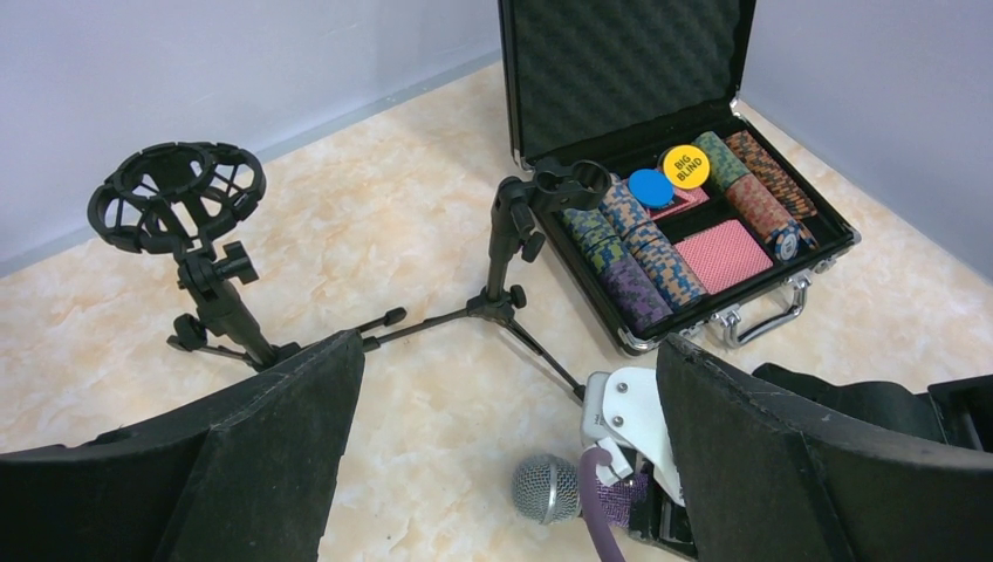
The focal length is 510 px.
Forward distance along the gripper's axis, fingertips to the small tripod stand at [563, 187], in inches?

I'd say 6.5in.

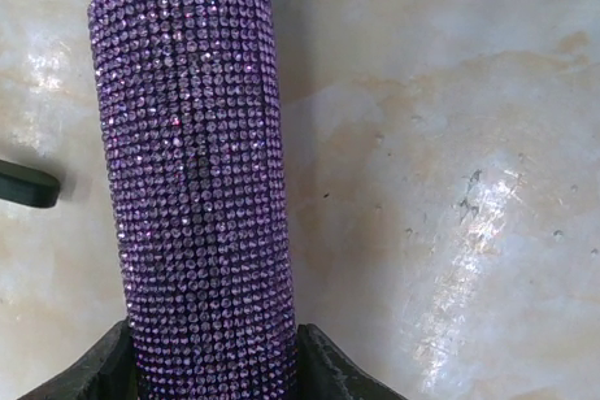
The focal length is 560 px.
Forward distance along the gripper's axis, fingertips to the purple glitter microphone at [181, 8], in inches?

I'd say 1.1in.

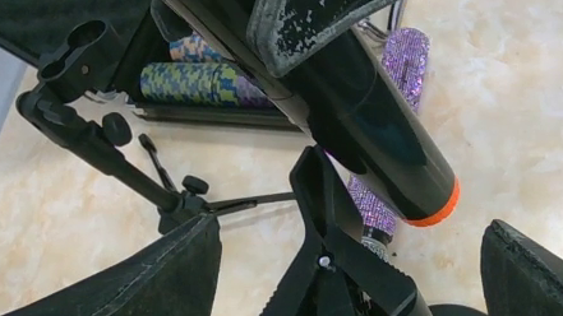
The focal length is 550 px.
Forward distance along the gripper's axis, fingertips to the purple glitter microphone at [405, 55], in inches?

I'd say 10.8in.

